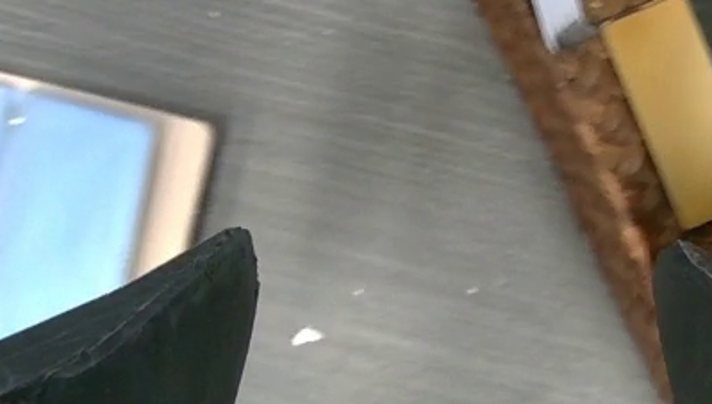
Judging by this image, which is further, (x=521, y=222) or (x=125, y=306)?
(x=521, y=222)

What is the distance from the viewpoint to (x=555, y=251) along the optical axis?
30.3 centimetres

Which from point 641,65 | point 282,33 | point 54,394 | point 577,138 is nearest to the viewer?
point 54,394

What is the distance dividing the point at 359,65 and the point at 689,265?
0.661 feet

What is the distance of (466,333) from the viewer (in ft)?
1.015

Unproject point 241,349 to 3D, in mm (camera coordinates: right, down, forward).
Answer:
(-20, 27, 149)

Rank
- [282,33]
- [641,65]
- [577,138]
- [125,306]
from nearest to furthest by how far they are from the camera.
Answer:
[125,306] → [577,138] → [641,65] → [282,33]

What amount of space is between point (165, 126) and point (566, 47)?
0.529 feet

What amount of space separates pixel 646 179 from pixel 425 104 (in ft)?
0.304

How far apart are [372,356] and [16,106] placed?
0.166 meters

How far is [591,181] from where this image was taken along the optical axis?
9.45 inches

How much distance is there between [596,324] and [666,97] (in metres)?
0.095

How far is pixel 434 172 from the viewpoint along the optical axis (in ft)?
1.000

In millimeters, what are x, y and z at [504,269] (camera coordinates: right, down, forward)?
(60, 27, 305)

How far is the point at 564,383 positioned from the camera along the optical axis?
0.307 m

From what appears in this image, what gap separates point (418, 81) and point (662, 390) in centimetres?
15.5

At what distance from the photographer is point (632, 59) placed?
28.5 cm

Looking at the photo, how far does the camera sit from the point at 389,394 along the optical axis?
31.5 centimetres

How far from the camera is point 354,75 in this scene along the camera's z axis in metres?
0.305

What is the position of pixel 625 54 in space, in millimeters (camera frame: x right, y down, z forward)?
(104, -57, 286)

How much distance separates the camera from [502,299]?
0.307 m

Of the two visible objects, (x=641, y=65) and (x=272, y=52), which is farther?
(x=272, y=52)
